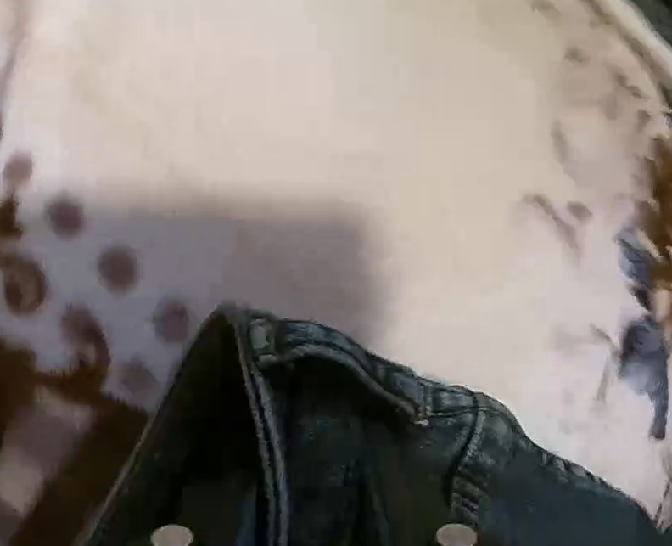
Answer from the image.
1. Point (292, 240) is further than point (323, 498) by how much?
3.9 centimeters
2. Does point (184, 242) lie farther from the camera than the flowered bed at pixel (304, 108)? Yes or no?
No
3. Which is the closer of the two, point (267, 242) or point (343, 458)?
Point (343, 458)
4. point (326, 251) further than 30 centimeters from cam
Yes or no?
No
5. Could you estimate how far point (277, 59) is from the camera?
15.1 centimeters
